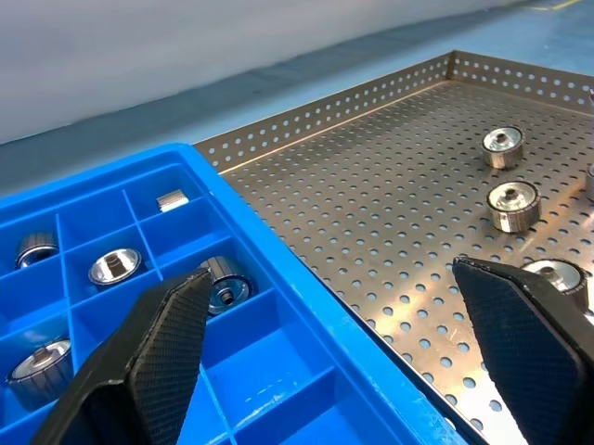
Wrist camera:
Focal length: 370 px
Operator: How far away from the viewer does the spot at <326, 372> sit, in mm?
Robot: About 158 mm from the camera.
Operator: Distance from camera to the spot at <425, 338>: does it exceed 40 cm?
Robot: nope
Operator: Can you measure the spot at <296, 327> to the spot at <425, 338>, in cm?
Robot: It comes to 8.5 cm.
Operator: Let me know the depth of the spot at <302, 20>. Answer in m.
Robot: Its depth is about 0.532 m.
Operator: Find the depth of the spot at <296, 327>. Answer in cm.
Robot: It's 19.0 cm away.
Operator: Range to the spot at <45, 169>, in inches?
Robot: 17.3 in, roughly.
